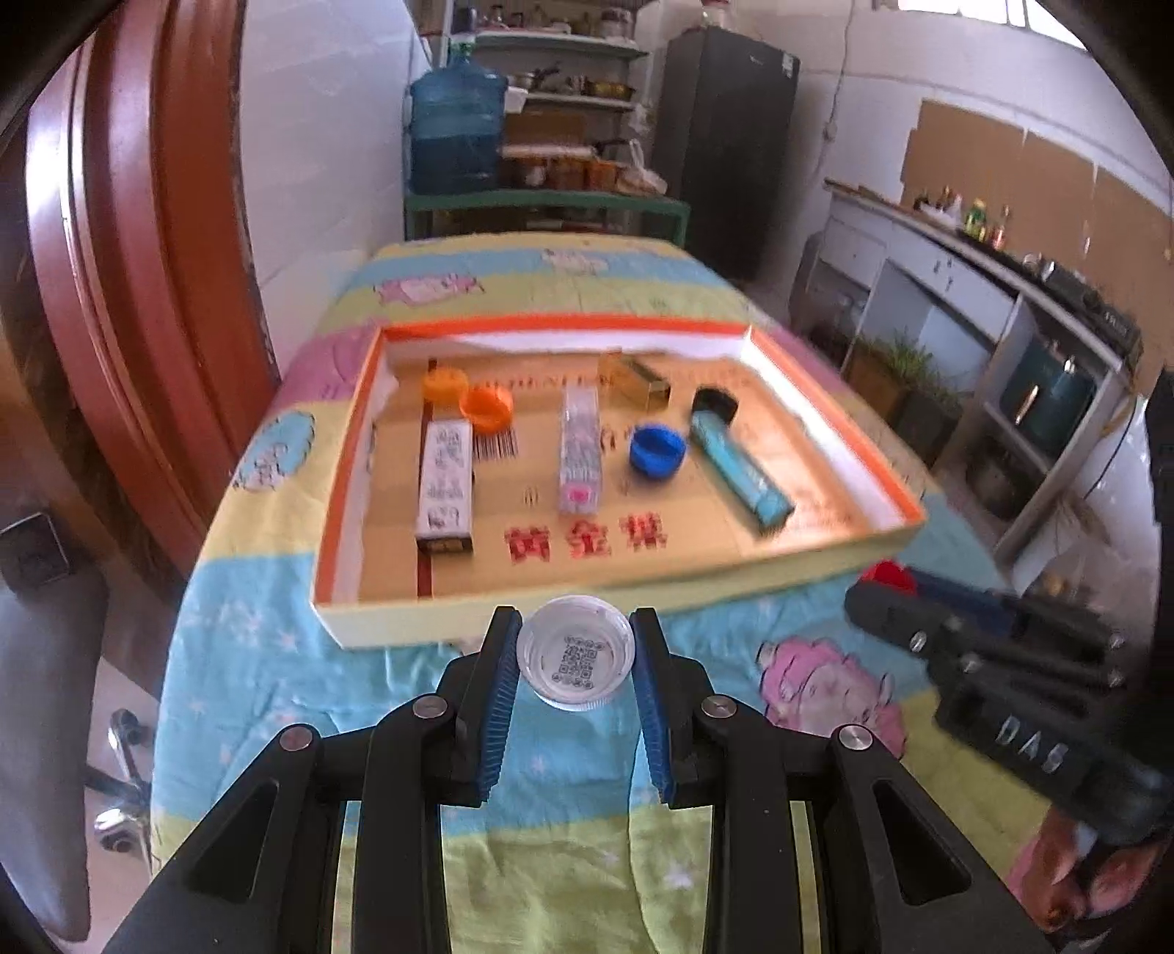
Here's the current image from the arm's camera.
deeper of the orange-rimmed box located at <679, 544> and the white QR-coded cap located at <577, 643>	The orange-rimmed box.
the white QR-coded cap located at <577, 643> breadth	3.0 cm.
